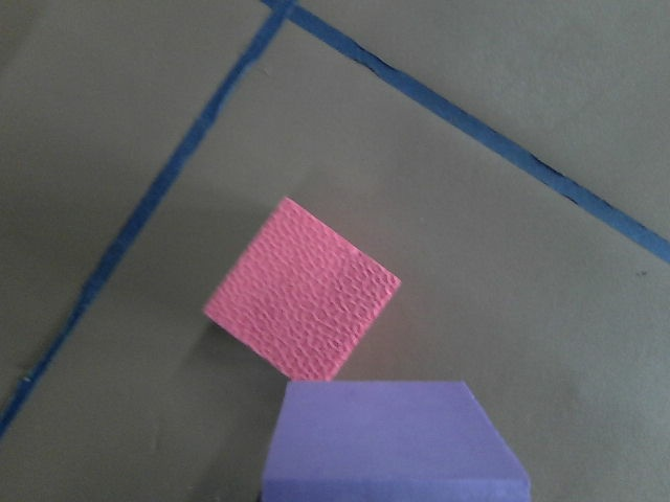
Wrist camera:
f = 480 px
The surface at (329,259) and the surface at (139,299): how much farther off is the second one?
Approximately 6.5 cm
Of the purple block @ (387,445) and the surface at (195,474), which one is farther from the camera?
The surface at (195,474)
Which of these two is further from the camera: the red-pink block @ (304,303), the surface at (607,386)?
The surface at (607,386)
